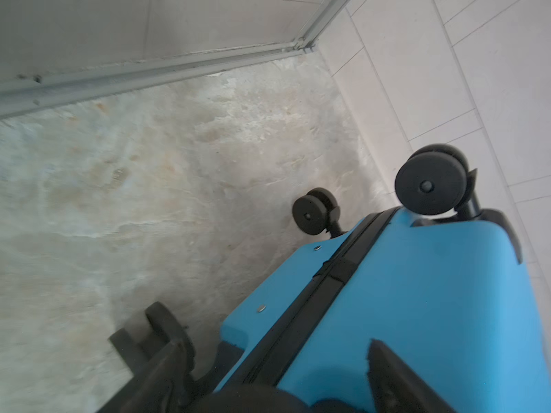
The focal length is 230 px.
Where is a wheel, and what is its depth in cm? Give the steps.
Pixel: (432, 177)
Edge pixels: (430, 151), (430, 214)
Apparent span = 214 - 151 = 63 px
True span ≈ 5.4 cm
Distance from the camera = focal length · true span / apparent span = 230 · 5.4 / 63 = 19.7 cm
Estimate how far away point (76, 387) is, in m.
0.182
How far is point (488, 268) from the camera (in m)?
0.140
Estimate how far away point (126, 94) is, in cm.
24.9
